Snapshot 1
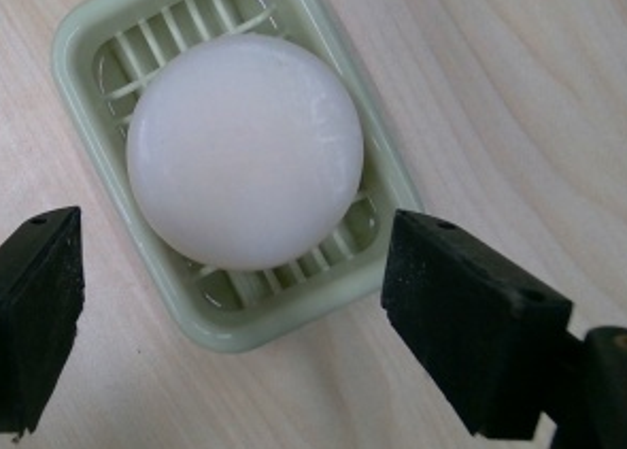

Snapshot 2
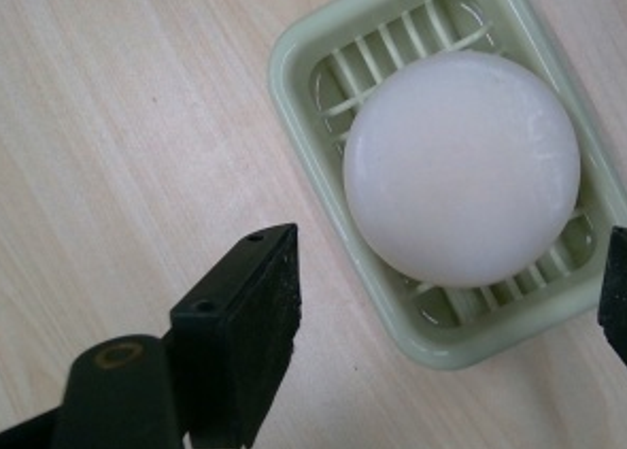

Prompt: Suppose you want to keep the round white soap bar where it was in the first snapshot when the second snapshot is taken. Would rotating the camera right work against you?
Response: no

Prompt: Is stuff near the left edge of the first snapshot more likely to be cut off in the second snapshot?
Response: no

